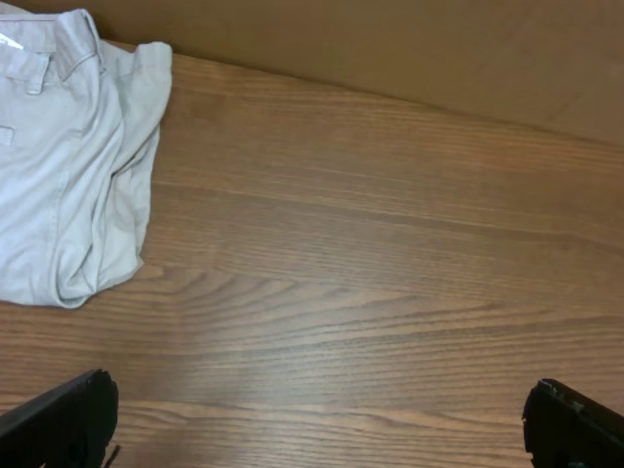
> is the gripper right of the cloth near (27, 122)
Yes.
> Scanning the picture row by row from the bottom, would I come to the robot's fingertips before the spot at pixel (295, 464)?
No.
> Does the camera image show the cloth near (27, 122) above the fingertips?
Yes.
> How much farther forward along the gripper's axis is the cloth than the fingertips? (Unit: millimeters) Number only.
334
